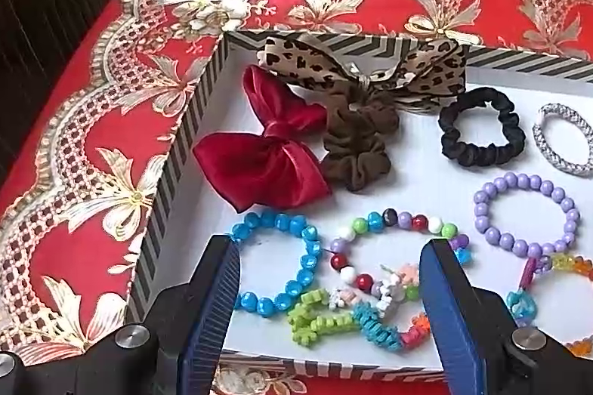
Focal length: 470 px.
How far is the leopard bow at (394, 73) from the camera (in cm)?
31.7
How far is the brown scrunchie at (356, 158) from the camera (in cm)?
29.9
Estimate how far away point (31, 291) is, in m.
0.236
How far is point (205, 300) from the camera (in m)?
0.093
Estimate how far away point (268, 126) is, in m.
0.288
